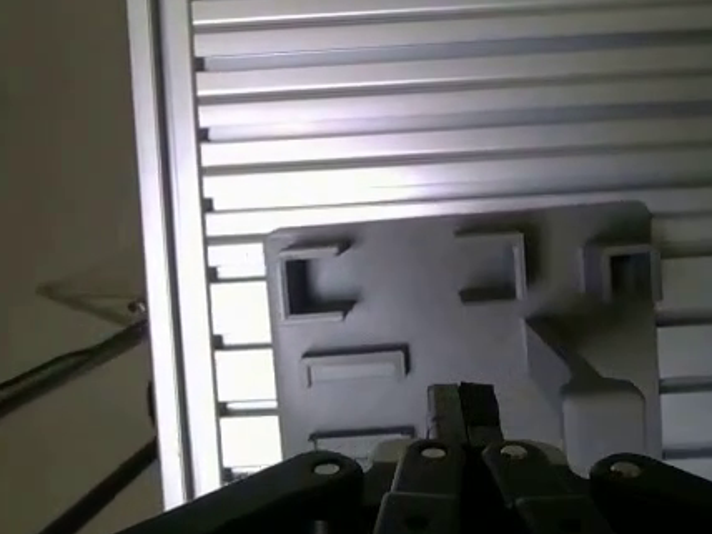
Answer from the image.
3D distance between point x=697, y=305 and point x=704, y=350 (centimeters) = 2.7
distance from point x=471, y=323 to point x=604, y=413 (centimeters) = 14.3
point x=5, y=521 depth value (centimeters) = 131.2
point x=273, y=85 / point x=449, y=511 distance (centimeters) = 31.5
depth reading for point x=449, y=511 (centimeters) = 9.5
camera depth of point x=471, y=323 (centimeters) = 36.9
